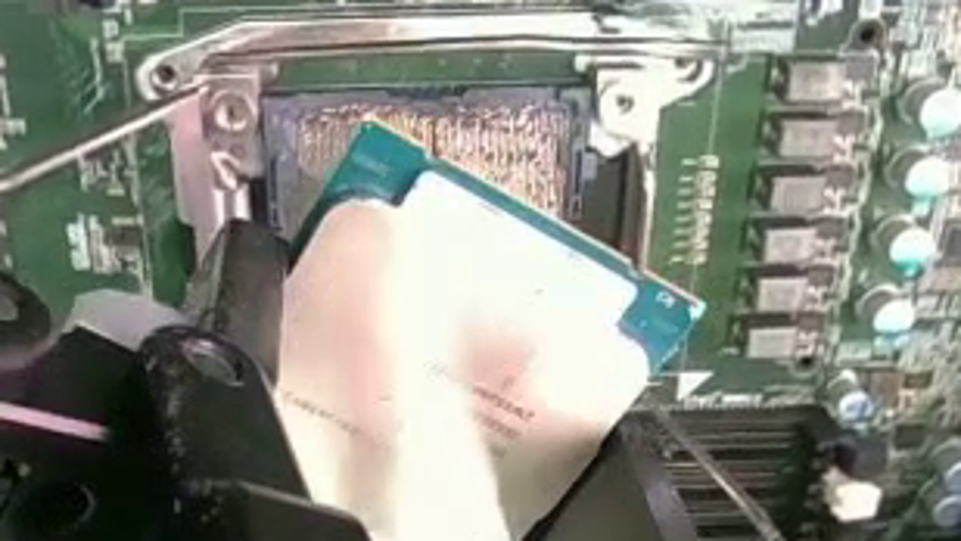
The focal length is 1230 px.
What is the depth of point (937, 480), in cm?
26.8
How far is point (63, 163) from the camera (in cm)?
23.2
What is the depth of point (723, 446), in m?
0.264
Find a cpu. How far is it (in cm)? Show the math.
Position in the image: (446, 383)
Edges: (284, 284), (587, 461)
Apparent size = sqrt((587 - 284)**2 + (461 - 284)**2) = 351 px
Real size ~ 4.3 cm
Distance from the camera = focal length * real size / apparent size = 1230 * 4.3 / 351 = 15.1 cm
